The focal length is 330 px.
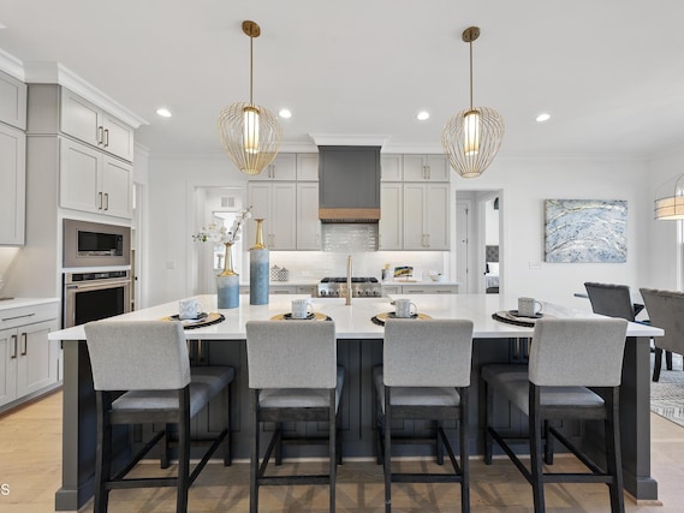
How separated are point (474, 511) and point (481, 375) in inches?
25.9

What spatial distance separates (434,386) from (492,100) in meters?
2.90

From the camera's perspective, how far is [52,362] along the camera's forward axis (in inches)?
115

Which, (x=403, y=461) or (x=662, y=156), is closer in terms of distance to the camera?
(x=403, y=461)

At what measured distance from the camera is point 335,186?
438cm

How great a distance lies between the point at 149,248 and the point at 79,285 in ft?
6.14

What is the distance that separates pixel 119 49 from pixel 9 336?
230 cm

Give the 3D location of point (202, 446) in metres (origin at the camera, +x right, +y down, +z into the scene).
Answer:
(-0.80, 1.09, 1.93)

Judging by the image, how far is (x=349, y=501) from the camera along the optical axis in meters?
1.65

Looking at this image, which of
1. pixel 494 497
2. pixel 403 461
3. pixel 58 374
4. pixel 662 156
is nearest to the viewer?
pixel 494 497

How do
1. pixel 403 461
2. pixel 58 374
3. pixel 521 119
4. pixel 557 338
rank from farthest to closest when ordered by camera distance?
pixel 521 119
pixel 58 374
pixel 403 461
pixel 557 338

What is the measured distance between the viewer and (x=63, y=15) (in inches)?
85.8

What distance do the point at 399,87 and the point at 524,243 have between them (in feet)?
10.5

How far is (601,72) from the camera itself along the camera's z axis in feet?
8.63

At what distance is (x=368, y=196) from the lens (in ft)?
14.3

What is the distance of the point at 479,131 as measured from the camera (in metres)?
1.98

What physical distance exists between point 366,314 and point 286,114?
101 inches

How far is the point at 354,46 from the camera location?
2.37m

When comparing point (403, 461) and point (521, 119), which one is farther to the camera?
point (521, 119)

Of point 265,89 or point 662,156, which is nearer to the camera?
point 265,89

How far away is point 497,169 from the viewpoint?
15.9 feet

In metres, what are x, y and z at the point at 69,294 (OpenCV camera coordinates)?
(-2.38, 0.34, 2.98)

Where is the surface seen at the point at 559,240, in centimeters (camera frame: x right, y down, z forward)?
(324, -23, 476)
